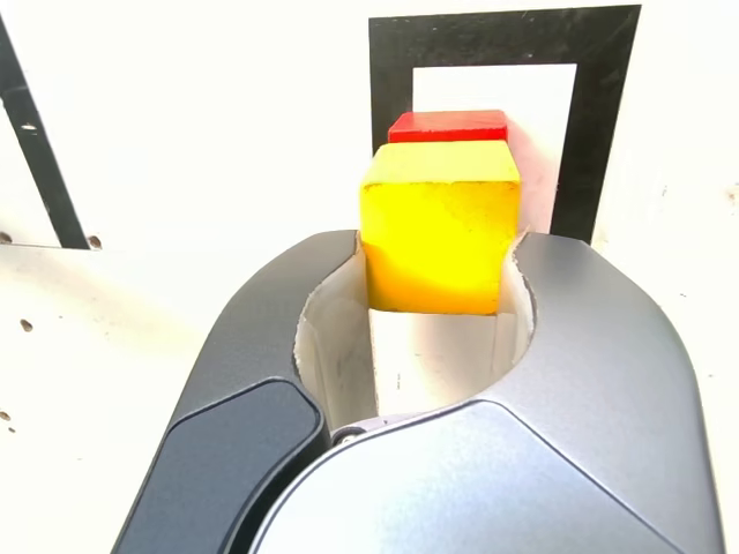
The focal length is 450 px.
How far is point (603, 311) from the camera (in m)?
0.08
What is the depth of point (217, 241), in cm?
24.0
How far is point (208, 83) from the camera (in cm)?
20.0
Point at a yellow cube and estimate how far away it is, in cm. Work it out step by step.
Location: (440, 202)
Endpoints: (360, 227), (515, 227)
Size in pixels = 515 - 360 = 155 px
Physical size ~ 3.7 cm
Depth = focal length * physical size / size in pixels = 450 * 3.7 / 155 = 10.7 cm
